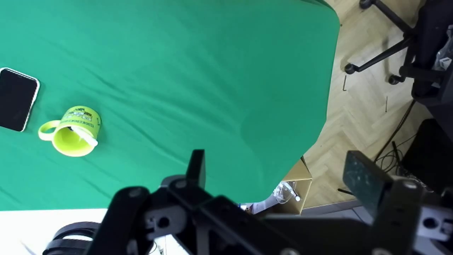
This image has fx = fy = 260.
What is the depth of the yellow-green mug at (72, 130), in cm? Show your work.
Actual span ≈ 10.2 cm
Edges: (63, 115), (86, 154)
Span in pixels = √((86 − 63)² + (154 − 115)²) = 45 px
Depth = focal length × actual span ÷ span in pixels = 260 × 10.2 ÷ 45 = 58.9 cm
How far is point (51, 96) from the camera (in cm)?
61.2
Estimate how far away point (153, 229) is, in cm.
11.2
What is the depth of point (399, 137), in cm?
222.7
